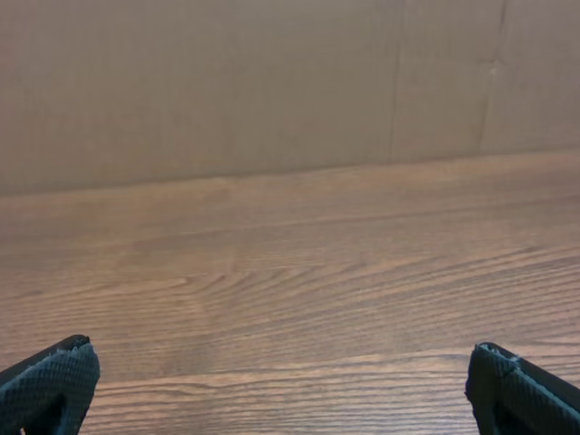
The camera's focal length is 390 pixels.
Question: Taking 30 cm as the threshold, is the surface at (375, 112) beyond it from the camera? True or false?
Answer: true

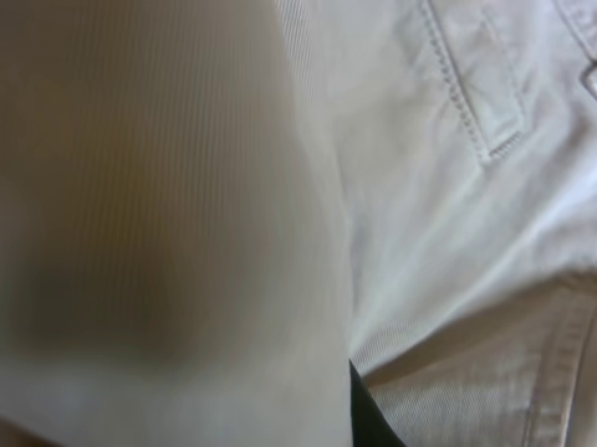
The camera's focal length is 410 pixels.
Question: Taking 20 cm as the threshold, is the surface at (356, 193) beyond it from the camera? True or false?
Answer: false

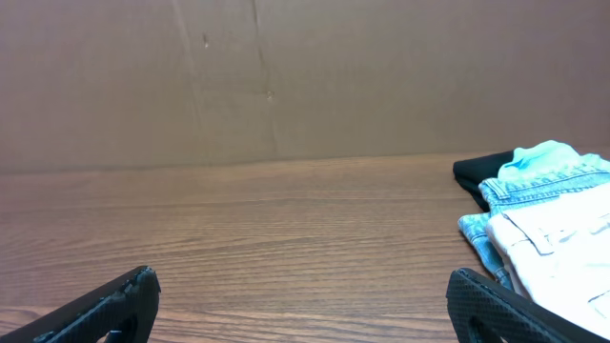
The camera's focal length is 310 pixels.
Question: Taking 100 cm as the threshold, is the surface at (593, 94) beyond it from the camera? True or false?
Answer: false

